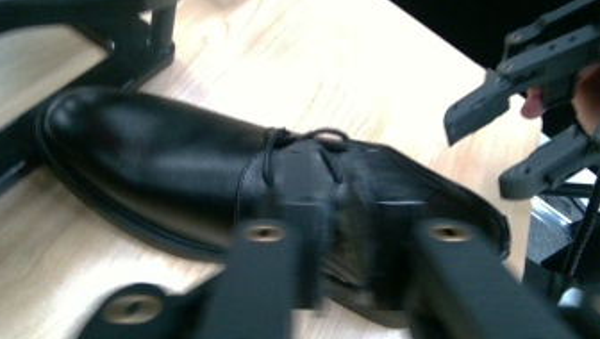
> depth of the shoe seen at (163, 159)
Somewhere near 203 millimeters.
> Pick the nearer of the spot at (43, 232) and the spot at (550, 200).
The spot at (43, 232), I think.
> The spot at (124, 111) — depth?
216 millimeters.
> Work out how far the spot at (397, 268) is from the camera's viewpoint.
It's roughly 78 millimeters from the lens.
> Compare the depth of the spot at (36, 125) and the spot at (120, 8); which is closer to the camera?
the spot at (120, 8)
> Is the spot at (286, 236) nearer than 40 millimeters to the camera or not?
no
